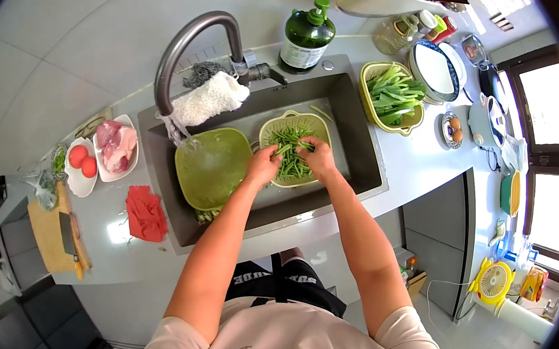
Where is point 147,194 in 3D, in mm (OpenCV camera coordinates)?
(-374, 56, 507)

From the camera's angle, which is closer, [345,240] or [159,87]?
[159,87]

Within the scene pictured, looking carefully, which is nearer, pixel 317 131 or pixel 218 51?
pixel 218 51

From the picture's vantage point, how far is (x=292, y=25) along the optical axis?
37.1 cm

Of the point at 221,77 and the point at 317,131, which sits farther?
the point at 317,131

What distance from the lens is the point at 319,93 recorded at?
0.768 meters

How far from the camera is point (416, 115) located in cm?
52.0

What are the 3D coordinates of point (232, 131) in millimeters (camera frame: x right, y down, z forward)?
(-149, -137, 644)

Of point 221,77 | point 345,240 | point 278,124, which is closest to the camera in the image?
point 221,77

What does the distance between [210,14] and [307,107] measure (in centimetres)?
58.3

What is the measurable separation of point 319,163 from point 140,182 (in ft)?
1.627

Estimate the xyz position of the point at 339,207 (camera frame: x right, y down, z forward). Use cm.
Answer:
(13.2, 7.2, 44.6)

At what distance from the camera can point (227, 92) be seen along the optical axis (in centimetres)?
38.7

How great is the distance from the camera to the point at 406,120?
539mm

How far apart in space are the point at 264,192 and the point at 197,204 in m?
0.242

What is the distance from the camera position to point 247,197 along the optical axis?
439 mm

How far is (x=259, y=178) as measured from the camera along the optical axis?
1.540 feet

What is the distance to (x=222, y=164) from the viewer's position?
67.4 cm

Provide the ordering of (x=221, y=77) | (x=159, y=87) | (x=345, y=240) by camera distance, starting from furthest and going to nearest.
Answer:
(x=345, y=240), (x=221, y=77), (x=159, y=87)

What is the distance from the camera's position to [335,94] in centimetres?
70.4

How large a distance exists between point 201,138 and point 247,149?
6.14 inches

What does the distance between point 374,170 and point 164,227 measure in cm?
64.0

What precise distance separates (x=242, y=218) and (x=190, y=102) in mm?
263
